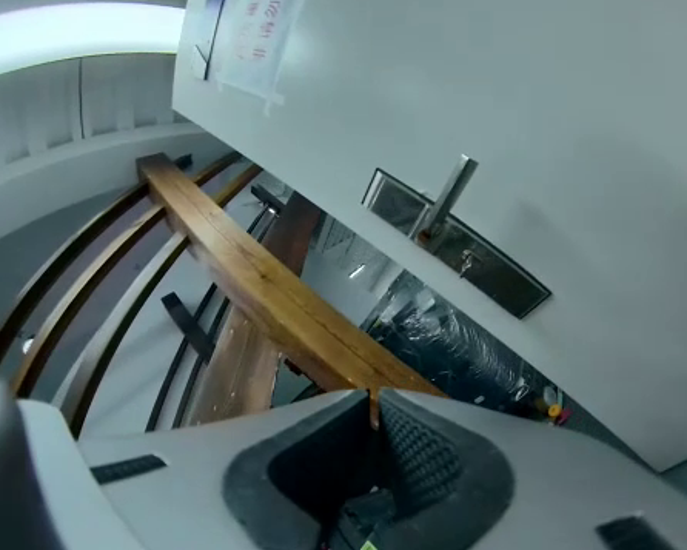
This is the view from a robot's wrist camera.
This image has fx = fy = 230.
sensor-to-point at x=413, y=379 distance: 0.613 m
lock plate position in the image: x=472, y=250
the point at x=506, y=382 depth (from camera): 0.891 m
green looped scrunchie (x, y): Not in the image
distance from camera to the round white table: Not visible
